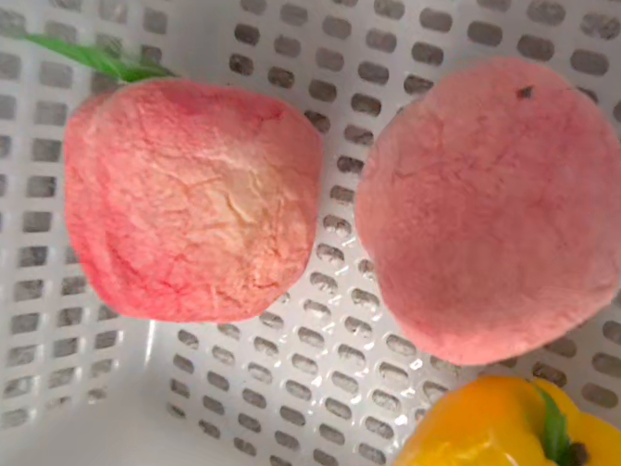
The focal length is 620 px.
distance from camera to the spot at (x=325, y=201)? I need it in m. Answer: Roughly 0.21 m
distance from camera to the spot at (x=208, y=465)? I need it in m. Answer: Roughly 0.23 m
What distance separates the spot at (x=205, y=368) from the camera? I need it in m. Answer: Roughly 0.24 m
The spot at (x=418, y=321) is how far from the camera? I need it in m. Answer: Roughly 0.14 m
Tell me by how much the spot at (x=320, y=8) is farther from the camera than the spot at (x=571, y=244). I need it in m. Answer: Roughly 0.08 m
Determine the distance from the spot at (x=205, y=368) to the spot at (x=208, y=465). I need it in m. Answer: Roughly 0.03 m
